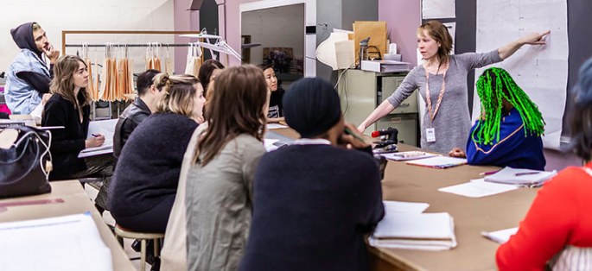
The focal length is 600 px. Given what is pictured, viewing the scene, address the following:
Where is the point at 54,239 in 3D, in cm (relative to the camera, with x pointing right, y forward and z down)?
(-73, 182, 32)

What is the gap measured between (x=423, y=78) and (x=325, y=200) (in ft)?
7.40

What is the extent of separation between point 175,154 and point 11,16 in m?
7.24

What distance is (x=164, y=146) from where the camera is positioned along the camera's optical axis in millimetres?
2480

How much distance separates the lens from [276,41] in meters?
6.57

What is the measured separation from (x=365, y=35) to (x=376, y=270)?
351 centimetres

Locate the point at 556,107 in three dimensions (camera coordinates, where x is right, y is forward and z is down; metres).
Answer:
(1.50, 3.43, -0.16)

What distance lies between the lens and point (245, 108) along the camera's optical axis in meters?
2.04

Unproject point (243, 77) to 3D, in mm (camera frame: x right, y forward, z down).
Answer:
(-178, 2025, -197)

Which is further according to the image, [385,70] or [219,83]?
[385,70]

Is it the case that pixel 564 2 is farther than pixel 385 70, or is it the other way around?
pixel 385 70

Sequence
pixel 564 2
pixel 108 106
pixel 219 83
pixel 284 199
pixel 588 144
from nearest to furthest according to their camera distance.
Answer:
pixel 588 144 → pixel 284 199 → pixel 219 83 → pixel 564 2 → pixel 108 106

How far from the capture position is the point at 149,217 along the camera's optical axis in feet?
8.43

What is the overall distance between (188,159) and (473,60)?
2.12 metres

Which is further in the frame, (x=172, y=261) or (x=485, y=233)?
(x=172, y=261)

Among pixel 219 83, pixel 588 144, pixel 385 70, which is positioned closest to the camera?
pixel 588 144

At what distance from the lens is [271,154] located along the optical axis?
68.6 inches

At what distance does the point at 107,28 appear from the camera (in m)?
9.21

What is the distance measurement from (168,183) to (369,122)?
152 cm

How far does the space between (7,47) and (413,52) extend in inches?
243

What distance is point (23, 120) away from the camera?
3.97 m

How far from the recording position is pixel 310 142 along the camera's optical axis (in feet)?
5.62

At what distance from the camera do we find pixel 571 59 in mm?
3312
